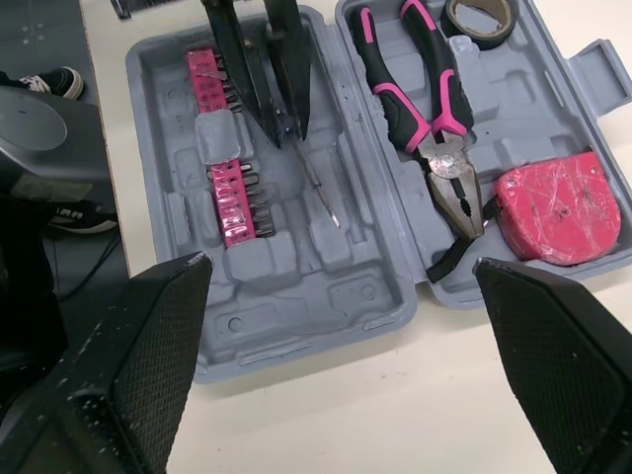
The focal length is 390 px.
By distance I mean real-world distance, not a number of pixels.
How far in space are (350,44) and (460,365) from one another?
187 mm

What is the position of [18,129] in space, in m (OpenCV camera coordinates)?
(-0.222, -0.082, 0.285)

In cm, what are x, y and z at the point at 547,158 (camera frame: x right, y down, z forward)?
(12.4, -4.4, 20.5)

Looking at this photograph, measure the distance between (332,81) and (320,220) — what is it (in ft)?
0.265

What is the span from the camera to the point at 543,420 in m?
0.073

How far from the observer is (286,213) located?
209 mm

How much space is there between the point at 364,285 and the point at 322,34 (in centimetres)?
14.7

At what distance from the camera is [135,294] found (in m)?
0.069

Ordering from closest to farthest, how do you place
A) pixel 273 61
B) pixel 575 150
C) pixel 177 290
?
pixel 177 290
pixel 273 61
pixel 575 150

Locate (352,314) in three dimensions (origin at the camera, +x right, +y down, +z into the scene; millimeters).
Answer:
(18, 38, 197)

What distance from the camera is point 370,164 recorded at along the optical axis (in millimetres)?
202

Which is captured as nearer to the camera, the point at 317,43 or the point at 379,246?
the point at 379,246

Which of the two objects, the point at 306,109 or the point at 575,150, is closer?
the point at 306,109

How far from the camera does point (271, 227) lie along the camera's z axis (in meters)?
0.201

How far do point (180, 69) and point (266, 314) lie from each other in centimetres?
15.9

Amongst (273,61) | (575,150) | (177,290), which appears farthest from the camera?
(575,150)

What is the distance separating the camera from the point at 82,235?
92.3 cm

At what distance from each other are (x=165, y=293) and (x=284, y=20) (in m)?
0.149

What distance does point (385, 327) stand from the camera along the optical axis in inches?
7.06

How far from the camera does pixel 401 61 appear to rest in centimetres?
23.4

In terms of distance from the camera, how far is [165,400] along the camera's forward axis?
0.070 meters

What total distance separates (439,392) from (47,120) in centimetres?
34.6

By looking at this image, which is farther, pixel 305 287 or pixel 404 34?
pixel 404 34
